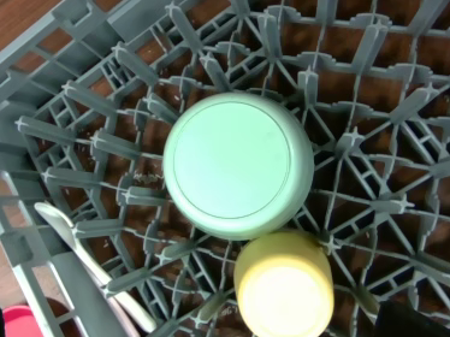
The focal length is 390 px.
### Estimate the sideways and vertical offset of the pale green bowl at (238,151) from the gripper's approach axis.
right: 0.033 meters and down: 0.026 meters

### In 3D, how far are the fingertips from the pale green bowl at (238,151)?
0.186 meters

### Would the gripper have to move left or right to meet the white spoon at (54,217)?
left

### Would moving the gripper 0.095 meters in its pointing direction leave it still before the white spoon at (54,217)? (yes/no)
yes

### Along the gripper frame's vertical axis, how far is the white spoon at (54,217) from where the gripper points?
down: 0.112 meters

